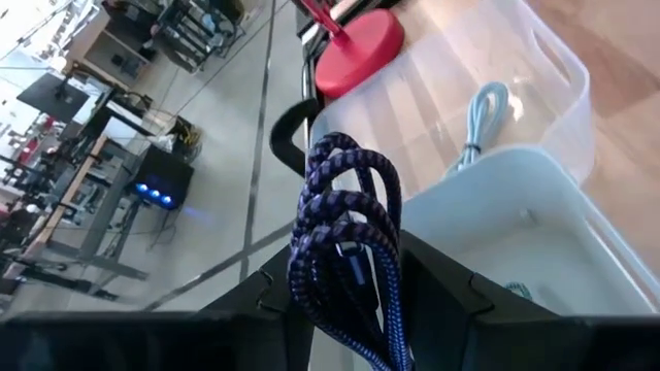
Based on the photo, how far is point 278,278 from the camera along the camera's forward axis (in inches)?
2.78

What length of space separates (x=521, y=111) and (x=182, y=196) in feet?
12.051

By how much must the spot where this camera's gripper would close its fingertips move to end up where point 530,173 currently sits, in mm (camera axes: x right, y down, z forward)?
(98, -27, 71)

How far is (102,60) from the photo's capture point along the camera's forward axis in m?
4.475

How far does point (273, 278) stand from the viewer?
7.0cm

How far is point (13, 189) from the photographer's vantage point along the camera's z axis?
10.057 ft

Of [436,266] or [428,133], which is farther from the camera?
[428,133]

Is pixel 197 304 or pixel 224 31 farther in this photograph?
pixel 224 31

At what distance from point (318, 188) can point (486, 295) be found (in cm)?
4.2

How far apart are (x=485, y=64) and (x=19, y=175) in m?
4.245

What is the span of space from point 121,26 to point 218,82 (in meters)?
1.566

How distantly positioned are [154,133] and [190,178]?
35.07 inches

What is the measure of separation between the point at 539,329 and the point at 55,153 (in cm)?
418.5

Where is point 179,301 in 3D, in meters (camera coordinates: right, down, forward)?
(-1.139, 0.839, 2.477)

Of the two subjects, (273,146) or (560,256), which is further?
(273,146)

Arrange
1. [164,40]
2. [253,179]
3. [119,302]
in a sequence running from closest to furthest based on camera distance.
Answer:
[253,179]
[119,302]
[164,40]

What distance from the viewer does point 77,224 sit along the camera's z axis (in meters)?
3.010

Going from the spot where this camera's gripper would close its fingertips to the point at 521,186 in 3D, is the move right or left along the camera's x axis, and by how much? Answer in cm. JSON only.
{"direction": "right", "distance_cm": 9.9}

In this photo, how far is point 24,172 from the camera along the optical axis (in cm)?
318.0

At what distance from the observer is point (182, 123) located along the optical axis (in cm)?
416.9

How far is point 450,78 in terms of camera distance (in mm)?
359

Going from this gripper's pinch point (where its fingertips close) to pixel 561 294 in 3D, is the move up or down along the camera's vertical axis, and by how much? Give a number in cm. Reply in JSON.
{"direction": "down", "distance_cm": 4.3}

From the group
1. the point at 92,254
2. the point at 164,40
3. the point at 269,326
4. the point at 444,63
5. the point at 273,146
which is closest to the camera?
the point at 269,326

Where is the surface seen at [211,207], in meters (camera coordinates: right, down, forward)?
(-1.062, 0.164, 2.937)

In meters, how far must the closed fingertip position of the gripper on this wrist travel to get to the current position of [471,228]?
0.139

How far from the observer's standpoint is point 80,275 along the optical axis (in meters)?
3.231

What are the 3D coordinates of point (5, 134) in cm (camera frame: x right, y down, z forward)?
(-321.1, -53.7, 324.9)
